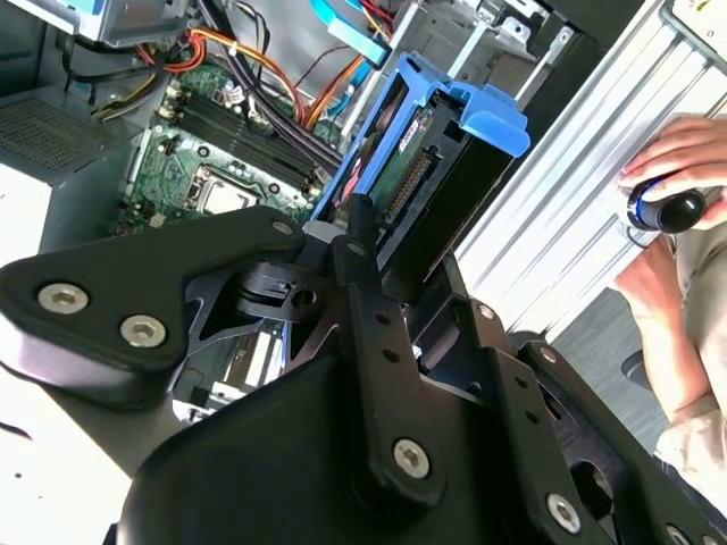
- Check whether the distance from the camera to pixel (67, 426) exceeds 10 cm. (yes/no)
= no
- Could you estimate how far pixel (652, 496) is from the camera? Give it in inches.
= 3.3
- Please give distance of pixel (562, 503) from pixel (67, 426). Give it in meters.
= 0.074
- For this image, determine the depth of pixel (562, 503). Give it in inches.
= 2.7
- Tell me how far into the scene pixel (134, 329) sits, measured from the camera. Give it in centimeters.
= 6.7
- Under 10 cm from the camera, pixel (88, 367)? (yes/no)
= yes
